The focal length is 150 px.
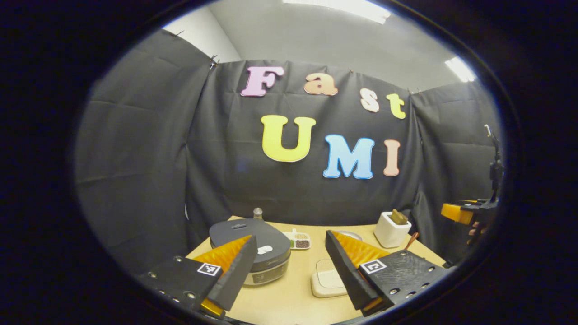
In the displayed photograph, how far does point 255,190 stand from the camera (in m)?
0.940

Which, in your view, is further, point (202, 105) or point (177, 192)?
point (202, 105)

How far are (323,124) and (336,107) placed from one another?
19.3cm

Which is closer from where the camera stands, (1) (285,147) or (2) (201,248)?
(2) (201,248)

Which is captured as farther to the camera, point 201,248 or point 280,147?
point 280,147

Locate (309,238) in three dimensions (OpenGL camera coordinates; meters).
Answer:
(0.101, -0.448, -0.708)

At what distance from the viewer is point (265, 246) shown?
1.211ft

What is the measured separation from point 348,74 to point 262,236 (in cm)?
136.5

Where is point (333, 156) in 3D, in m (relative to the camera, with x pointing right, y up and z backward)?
(0.290, 0.082, -0.951)

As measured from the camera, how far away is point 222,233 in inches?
15.87

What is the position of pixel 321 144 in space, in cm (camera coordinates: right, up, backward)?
(20.8, 17.5, -94.9)

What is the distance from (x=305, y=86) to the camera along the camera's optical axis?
0.914 m

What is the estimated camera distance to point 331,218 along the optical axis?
3.131 feet

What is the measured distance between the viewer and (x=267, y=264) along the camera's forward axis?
30.5 cm

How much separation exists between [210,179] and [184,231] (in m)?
0.499

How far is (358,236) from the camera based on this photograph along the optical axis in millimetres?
698

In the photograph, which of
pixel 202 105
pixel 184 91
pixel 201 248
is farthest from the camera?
pixel 202 105

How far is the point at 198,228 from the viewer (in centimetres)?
89.2

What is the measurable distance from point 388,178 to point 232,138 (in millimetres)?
1225

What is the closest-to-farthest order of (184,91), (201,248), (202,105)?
(201,248)
(184,91)
(202,105)

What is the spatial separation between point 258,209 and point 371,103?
117.3 cm

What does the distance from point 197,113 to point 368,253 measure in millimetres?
1238

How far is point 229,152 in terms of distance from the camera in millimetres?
932
